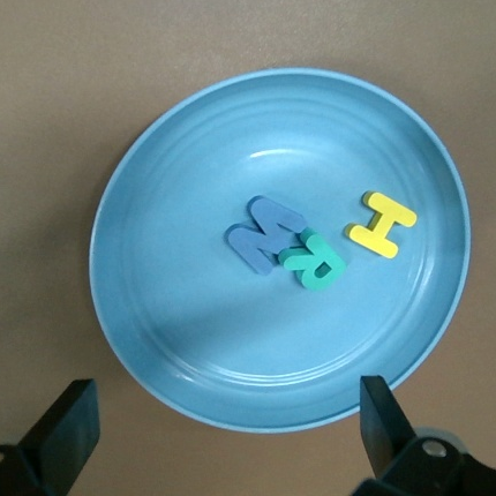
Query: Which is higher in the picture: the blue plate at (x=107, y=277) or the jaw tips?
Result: The blue plate at (x=107, y=277).
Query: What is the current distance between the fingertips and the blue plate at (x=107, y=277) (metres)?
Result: About 0.092 metres.
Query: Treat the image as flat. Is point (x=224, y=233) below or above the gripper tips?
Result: Above.
